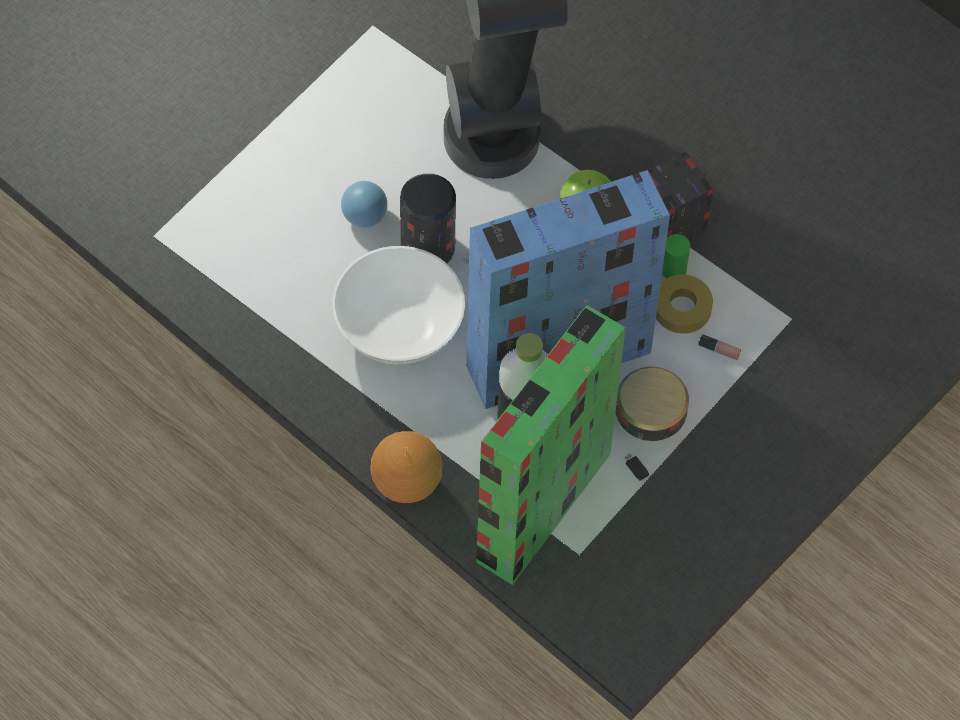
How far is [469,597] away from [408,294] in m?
0.645

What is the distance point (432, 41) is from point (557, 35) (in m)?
0.158

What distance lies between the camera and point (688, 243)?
3.609 metres

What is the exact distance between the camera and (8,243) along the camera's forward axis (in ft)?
14.390

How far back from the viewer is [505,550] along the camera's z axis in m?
3.384

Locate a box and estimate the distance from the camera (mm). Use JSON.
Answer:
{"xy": [548, 444], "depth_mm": 3245}

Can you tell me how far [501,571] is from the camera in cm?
343.8

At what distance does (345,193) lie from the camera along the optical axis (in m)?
3.649

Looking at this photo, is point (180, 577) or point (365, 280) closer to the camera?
point (365, 280)

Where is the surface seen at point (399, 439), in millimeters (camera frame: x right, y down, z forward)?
(-92, 91, 3458)

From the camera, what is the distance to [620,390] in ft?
11.600

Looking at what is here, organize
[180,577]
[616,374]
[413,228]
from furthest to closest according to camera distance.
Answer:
[180,577]
[413,228]
[616,374]

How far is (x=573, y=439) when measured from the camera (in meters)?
3.333

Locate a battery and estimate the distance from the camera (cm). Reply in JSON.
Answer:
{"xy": [719, 347], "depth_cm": 359.1}

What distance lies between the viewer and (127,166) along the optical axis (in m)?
3.717

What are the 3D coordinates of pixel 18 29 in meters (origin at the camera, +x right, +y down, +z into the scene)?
(-0.582, -0.417, 3.813)

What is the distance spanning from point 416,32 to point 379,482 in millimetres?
664

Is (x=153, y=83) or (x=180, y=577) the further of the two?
(x=180, y=577)

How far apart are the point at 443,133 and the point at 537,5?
0.450 meters
